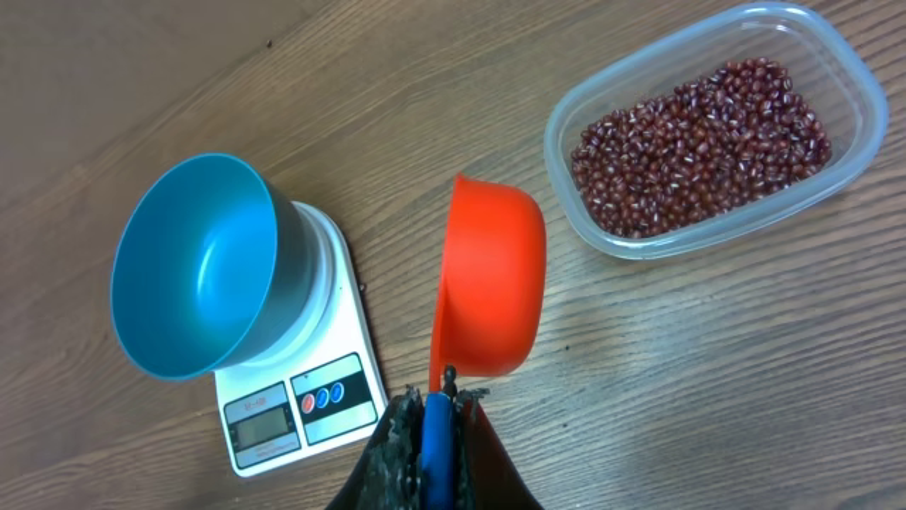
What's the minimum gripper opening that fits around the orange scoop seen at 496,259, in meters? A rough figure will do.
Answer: 0.03 meters
